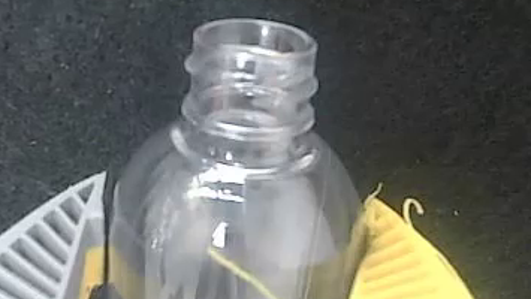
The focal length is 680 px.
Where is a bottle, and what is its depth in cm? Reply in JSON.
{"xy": [235, 242], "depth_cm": 10.0}
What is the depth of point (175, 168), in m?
0.107
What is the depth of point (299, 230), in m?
0.101
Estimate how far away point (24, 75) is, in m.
0.131
